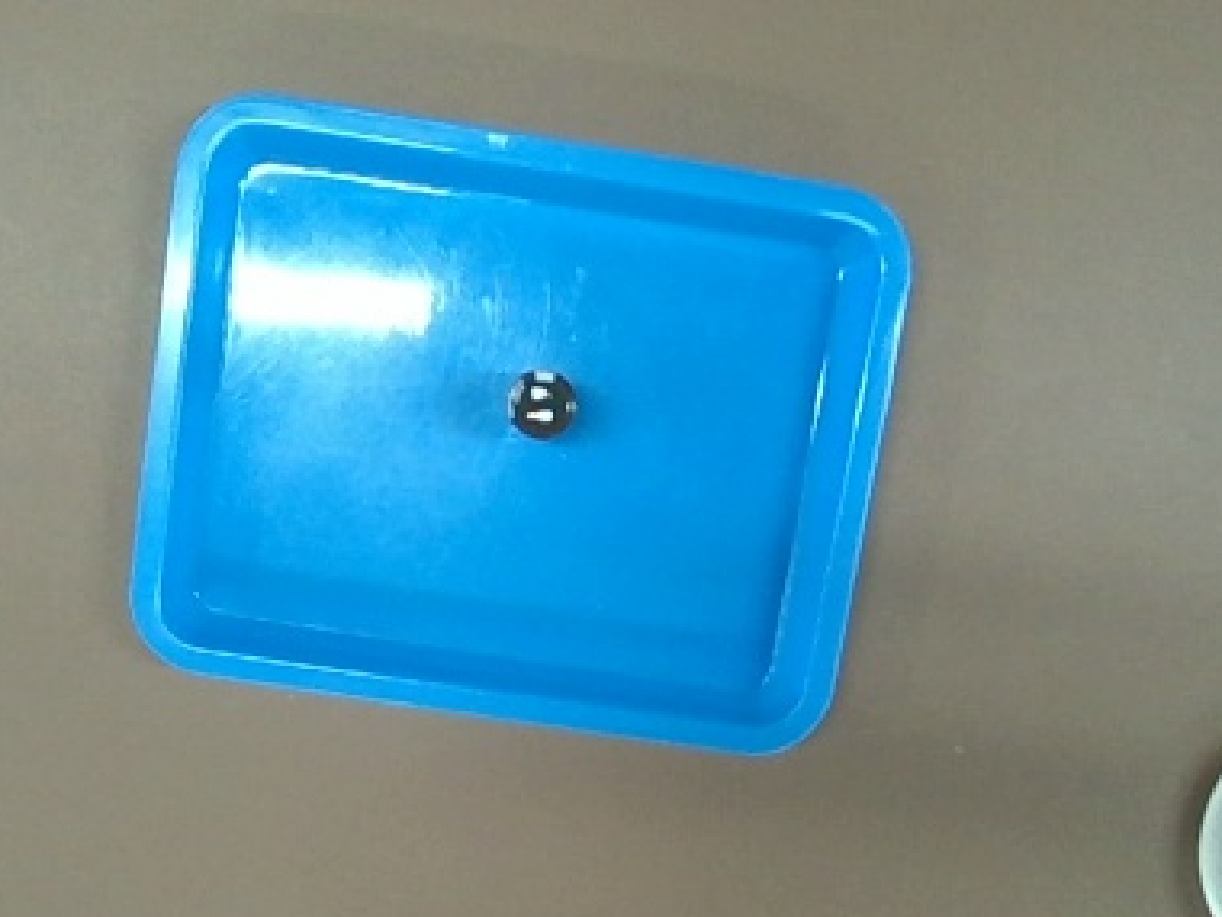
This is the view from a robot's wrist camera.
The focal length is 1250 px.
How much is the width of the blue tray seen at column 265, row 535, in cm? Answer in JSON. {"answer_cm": 33.6}
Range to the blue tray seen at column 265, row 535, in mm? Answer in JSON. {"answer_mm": 604}
